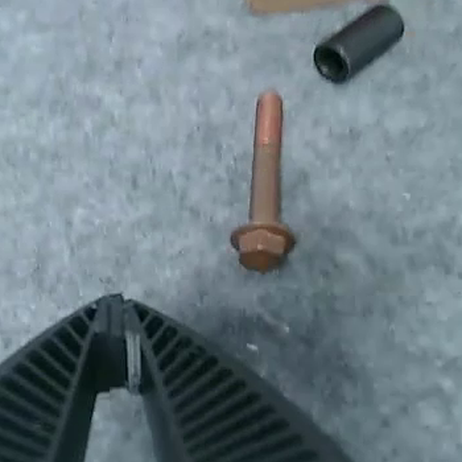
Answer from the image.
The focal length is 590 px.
Q1. Width of the loose black sleeve please.
A1. About 0.02 metres

Q2. What's the end-to-end length of the loose black sleeve?
A2. About 0.04 metres

Q3. How far away from the viewer does the loose copper bolt sit?
A3. About 0.20 metres

Q4. The loose black sleeve — depth?
A4. About 0.23 metres

